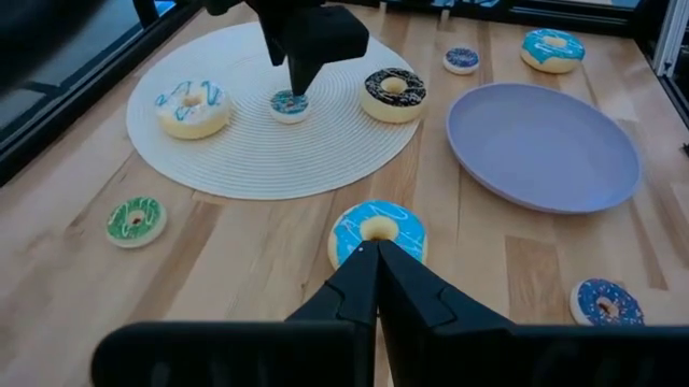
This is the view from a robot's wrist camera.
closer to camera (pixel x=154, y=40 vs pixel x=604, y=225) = pixel x=604, y=225
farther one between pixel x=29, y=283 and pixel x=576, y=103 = pixel x=576, y=103
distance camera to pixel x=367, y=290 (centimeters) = 7.2
